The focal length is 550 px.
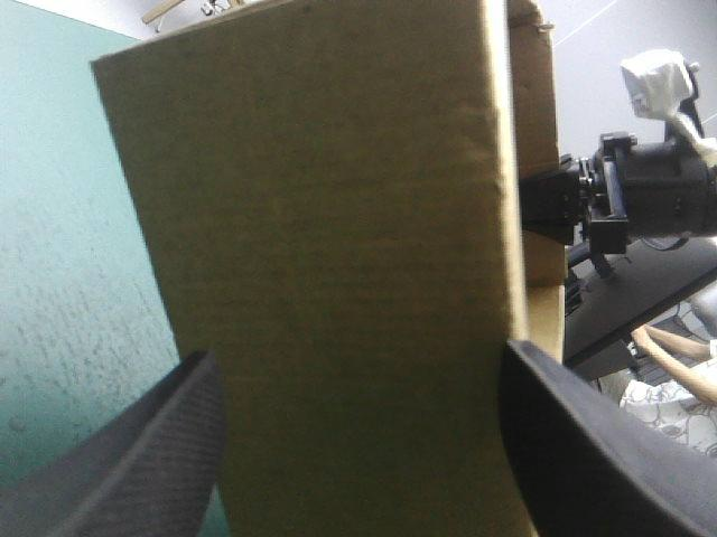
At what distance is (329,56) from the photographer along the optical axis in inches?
4.12

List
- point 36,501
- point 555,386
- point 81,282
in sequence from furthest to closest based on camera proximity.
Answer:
point 81,282 > point 555,386 > point 36,501

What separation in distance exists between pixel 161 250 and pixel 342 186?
0.05 m

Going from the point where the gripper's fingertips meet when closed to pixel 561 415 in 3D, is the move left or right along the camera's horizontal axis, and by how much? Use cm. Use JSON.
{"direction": "right", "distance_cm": 3.1}

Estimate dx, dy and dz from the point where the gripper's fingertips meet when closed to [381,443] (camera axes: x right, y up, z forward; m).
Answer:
(0.005, -0.016, 0.010)

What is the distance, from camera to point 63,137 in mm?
450

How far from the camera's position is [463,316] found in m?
0.12

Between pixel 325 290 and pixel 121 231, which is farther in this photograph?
pixel 121 231

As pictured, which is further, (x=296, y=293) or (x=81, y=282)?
(x=81, y=282)

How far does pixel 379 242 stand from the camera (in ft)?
0.38

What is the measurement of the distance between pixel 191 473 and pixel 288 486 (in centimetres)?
4.8

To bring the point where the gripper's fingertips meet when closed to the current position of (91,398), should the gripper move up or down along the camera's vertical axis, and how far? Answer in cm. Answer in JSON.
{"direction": "down", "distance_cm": 6.5}

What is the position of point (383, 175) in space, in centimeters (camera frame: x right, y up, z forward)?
(0.6, 1.3, 11.0)

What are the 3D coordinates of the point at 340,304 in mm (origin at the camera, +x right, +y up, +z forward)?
(-3, -14, 121)

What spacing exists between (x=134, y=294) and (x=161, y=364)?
0.189ft

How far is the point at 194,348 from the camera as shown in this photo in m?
0.13

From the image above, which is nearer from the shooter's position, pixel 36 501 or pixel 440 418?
pixel 36 501

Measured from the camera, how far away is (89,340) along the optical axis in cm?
36.2

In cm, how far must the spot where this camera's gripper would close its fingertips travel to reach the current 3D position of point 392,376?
0.8

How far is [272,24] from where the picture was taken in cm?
10.5

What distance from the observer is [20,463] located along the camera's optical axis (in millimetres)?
287

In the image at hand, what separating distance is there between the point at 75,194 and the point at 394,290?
0.38 meters

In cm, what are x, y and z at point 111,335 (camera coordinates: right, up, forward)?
(-16.5, -6.4, 37.9)

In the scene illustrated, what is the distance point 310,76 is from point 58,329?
1.028 feet

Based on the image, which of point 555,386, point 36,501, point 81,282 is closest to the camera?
point 36,501

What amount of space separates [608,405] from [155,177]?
0.323 feet

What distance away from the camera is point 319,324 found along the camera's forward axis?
0.12 m
